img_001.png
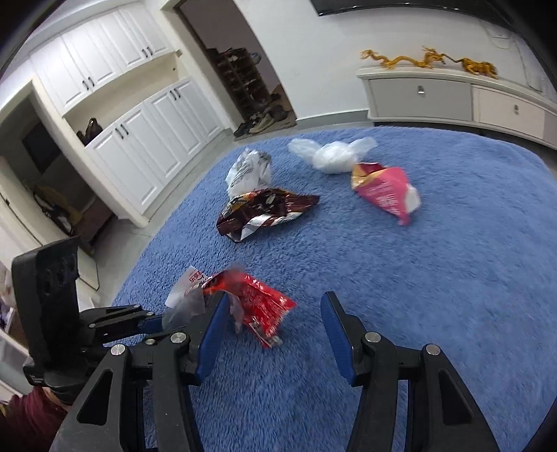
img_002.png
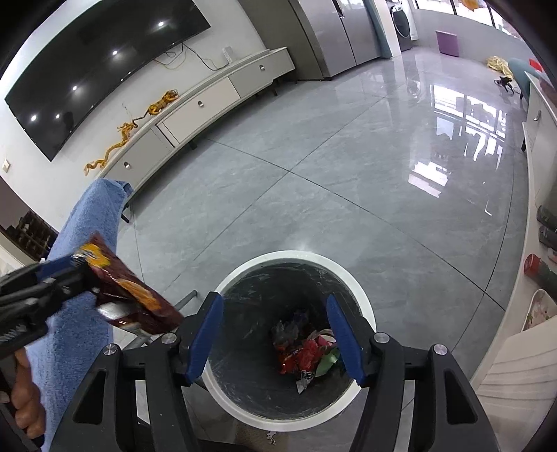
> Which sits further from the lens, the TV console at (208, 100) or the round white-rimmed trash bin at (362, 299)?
TV console
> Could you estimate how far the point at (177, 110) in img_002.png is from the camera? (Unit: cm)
111.1
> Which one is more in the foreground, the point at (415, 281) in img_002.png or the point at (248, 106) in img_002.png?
point at (415, 281) in img_002.png
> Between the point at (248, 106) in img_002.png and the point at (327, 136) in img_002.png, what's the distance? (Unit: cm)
103.5
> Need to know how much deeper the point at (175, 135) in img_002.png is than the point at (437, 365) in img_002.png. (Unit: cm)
114.8
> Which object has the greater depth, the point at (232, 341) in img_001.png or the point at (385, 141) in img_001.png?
point at (385, 141) in img_001.png
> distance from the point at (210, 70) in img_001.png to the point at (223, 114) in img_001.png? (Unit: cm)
59.6
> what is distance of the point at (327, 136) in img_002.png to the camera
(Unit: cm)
87.9
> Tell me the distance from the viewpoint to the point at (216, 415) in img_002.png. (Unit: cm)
43.4
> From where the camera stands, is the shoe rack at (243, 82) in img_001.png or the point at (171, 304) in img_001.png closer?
point at (171, 304) in img_001.png
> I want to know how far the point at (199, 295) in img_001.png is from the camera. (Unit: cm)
14.5
